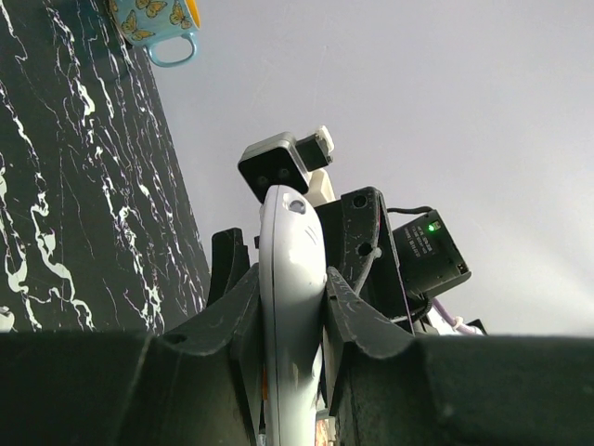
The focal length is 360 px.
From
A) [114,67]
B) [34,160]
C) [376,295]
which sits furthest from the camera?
[114,67]

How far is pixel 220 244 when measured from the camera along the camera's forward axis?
251 millimetres

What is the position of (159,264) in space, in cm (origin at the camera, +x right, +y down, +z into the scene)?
(-19.7, 5.4, 51.1)

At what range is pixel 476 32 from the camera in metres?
0.705

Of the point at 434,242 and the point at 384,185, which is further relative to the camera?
the point at 384,185

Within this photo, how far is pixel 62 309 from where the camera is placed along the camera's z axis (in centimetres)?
30.8

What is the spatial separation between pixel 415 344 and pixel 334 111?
73.7 cm

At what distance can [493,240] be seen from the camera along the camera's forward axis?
2.542 feet

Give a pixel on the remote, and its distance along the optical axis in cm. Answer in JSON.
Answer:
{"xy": [288, 223], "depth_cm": 10.6}

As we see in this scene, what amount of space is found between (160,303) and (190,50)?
44.8 centimetres

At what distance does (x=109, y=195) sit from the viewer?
42.4cm

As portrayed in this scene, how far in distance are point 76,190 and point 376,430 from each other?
0.395m

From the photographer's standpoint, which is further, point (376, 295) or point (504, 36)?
point (504, 36)

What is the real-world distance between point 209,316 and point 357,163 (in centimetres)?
69.0

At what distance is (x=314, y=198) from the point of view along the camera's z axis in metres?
0.259

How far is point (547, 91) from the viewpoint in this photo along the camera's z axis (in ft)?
2.369

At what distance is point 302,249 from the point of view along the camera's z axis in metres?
0.103

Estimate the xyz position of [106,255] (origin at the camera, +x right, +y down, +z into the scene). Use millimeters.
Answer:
(-209, 31, 391)
